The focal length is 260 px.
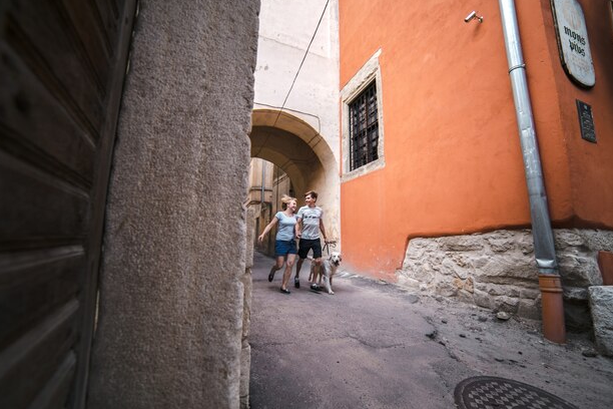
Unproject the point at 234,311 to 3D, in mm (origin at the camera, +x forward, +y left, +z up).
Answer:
(1131, 313, -467)

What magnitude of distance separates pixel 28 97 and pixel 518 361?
341cm

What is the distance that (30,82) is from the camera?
46 cm

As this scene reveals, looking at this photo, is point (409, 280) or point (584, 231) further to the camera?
point (409, 280)

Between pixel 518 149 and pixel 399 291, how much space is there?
281cm

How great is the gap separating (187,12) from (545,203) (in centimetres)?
367

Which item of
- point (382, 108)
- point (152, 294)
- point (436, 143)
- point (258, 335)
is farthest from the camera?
point (382, 108)

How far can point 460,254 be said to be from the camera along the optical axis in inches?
150

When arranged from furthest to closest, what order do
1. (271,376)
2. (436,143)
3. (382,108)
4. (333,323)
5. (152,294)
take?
(382,108) > (436,143) > (333,323) > (271,376) > (152,294)

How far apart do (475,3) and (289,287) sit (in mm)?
5493

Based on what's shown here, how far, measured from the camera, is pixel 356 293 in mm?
4533

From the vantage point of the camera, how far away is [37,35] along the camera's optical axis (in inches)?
18.5

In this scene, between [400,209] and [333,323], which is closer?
[333,323]

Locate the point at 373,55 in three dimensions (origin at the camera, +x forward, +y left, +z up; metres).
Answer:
(6.33, -1.65, 3.68)

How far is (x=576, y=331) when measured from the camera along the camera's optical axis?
2.63 metres

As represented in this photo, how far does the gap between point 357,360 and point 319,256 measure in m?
2.53

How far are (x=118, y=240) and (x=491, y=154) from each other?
13.5 ft

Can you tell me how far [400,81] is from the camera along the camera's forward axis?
17.5 ft

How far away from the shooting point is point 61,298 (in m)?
0.69

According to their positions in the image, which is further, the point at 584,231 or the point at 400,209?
the point at 400,209

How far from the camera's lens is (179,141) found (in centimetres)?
114

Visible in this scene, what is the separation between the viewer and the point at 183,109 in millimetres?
1162

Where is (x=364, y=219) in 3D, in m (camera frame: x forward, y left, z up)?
(6.17, -1.38, -0.35)
